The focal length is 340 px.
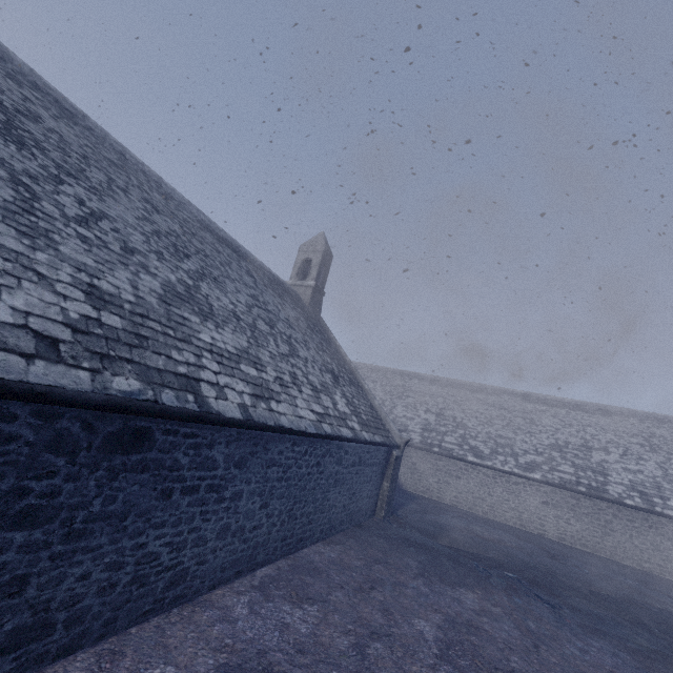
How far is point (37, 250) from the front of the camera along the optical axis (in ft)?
13.8

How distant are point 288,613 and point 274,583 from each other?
933 mm

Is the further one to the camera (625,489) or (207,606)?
(625,489)

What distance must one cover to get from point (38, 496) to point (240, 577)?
438 centimetres

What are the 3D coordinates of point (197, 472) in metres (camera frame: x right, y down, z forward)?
(-2.13, 2.08, 5.14)

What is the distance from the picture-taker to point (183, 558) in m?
5.11

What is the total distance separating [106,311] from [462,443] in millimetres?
22541

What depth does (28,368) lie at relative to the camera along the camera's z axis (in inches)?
124

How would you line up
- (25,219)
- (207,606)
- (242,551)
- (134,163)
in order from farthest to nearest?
(134,163) > (242,551) > (207,606) > (25,219)

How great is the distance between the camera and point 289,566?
7359 mm

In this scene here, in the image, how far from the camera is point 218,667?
13.8ft

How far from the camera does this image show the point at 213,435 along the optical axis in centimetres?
535

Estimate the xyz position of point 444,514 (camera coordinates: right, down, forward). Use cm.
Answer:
(557, 921, 1739)

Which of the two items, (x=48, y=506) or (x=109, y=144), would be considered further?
(x=109, y=144)

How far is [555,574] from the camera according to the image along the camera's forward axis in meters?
12.0

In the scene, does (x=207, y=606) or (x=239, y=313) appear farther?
(x=239, y=313)

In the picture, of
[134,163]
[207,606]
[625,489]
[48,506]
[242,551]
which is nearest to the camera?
[48,506]

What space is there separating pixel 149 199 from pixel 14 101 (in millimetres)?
2883

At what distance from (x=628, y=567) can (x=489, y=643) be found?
16.1 meters

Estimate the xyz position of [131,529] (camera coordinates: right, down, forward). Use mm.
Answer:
(-2619, 2471, 4309)

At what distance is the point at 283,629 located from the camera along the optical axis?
524cm

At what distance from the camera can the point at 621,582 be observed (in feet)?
43.9

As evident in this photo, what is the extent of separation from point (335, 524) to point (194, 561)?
5.69m
